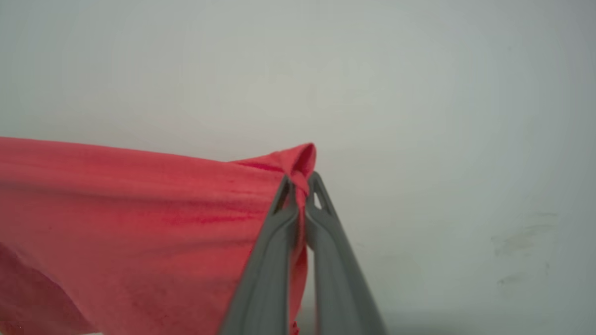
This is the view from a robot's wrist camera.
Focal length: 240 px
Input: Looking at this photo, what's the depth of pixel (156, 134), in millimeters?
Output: Pixel (156, 134) sits about 324 mm away.
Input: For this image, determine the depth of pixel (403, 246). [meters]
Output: That's 0.380 m.
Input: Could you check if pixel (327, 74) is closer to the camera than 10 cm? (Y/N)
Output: N
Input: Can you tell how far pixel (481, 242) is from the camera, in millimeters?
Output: Its depth is about 365 mm.
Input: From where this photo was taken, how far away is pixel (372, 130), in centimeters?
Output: Depth: 30.3 cm.
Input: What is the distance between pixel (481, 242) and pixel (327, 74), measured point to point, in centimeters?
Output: My estimate is 34.8 cm.
